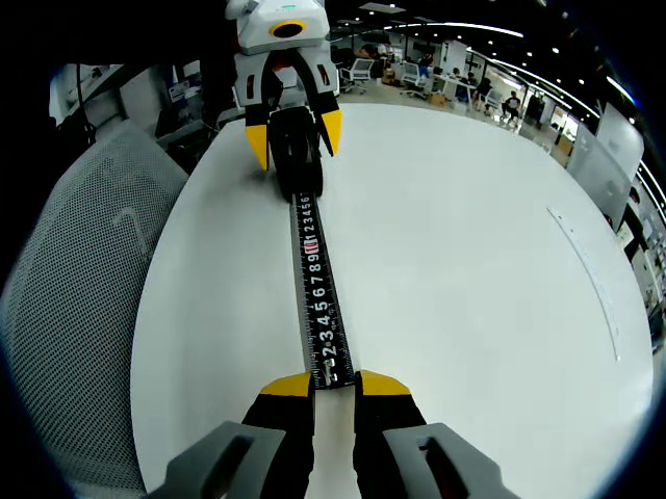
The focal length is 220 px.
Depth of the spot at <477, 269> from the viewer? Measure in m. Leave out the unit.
0.172
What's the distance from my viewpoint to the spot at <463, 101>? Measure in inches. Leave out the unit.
122.3
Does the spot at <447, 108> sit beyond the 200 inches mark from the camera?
no
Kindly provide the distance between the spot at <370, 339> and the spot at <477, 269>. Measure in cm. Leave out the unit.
12.0
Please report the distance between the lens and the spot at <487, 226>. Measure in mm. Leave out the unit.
206
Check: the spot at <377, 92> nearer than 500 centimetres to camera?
yes
